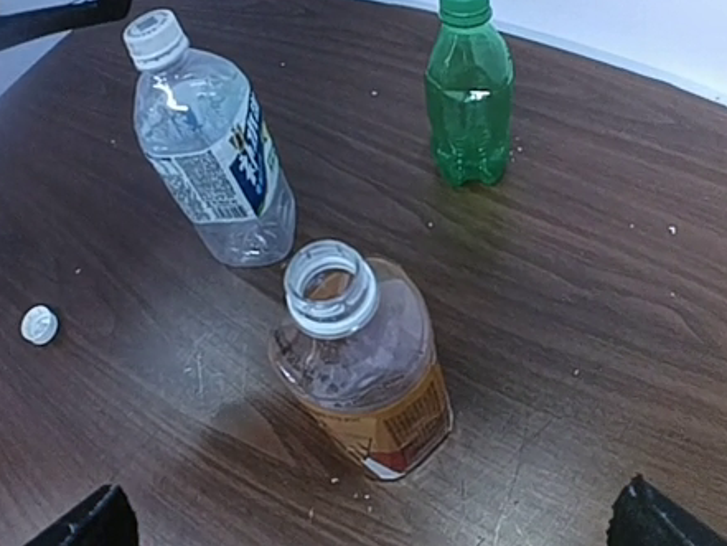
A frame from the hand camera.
<question>If a rail moved the gripper sideways until it reached the green bottle at (469, 83), would it carry the gripper right or left in the camera image?</question>
<answer>right</answer>
<question>Which direction should a lid resting on the white cap at (154, 38) be shifted in the image to cover the green bottle at (469, 83) instead, right or left?</question>
<answer>right</answer>
<question>Was the camera aimed too far left to have the white cap at (154, 38) centred?</question>
<answer>no</answer>
